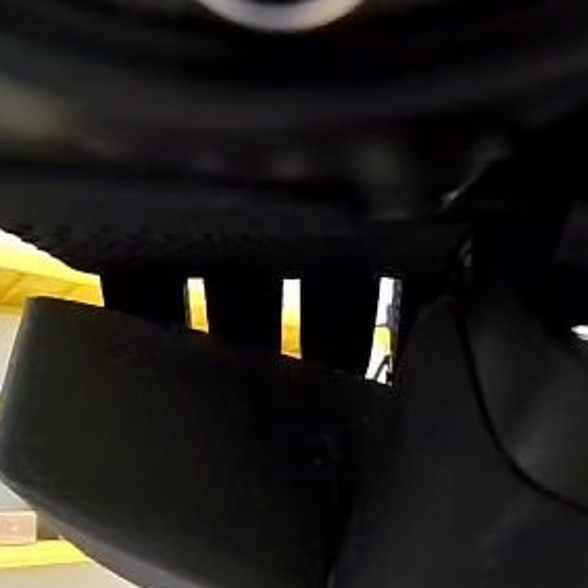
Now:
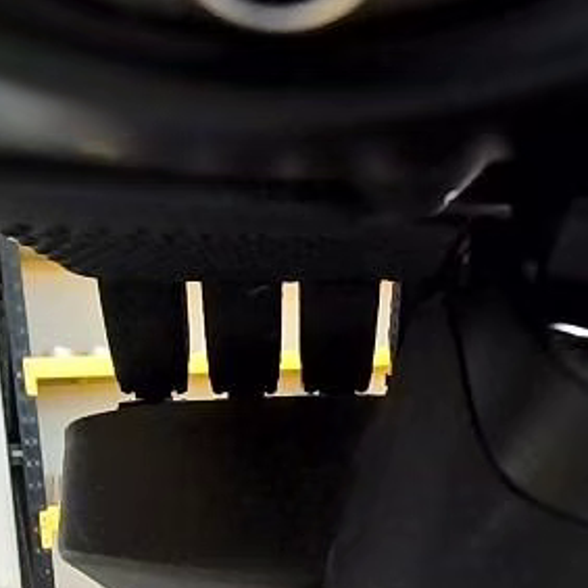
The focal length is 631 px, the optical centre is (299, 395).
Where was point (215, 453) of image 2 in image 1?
moved
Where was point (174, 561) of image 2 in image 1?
moved
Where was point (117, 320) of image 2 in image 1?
on the gripper
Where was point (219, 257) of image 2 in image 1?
on the gripper
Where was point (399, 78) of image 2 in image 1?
on the gripper
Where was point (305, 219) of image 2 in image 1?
on the gripper
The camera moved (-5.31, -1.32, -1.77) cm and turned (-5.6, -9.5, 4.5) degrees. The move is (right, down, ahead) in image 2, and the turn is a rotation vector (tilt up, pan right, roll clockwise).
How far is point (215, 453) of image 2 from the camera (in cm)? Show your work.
In image 1: it moved, so can't triangulate
Estimated depth ~ 10.1 cm
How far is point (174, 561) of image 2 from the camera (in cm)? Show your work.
In image 1: it moved, so can't triangulate
Estimated depth ~ 9.6 cm
